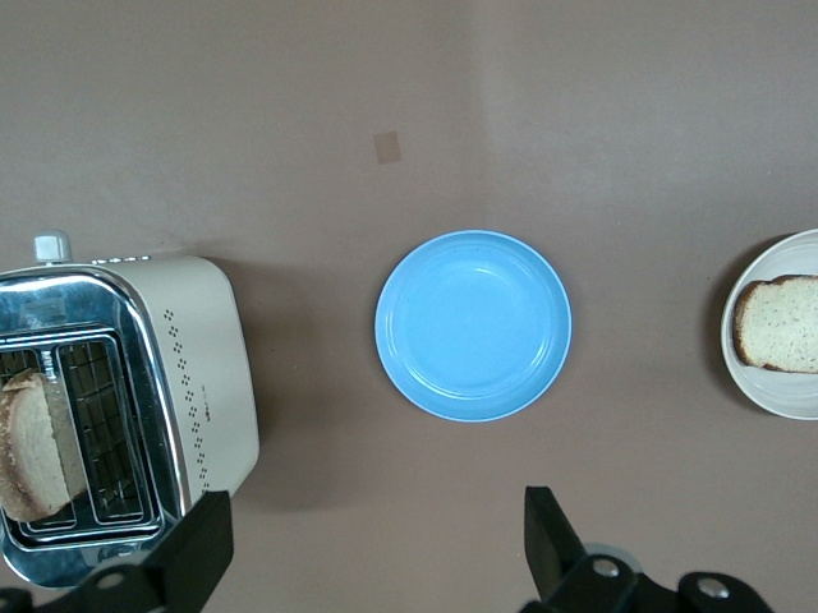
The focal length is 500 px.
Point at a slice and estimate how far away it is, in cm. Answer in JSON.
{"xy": [776, 312], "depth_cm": 50.0}
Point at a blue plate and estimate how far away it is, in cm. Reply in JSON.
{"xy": [473, 316], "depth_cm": 51.4}
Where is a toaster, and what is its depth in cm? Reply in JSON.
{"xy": [137, 335], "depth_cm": 34.8}
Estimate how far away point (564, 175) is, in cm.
49.9
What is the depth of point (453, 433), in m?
0.55
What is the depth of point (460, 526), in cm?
56.2
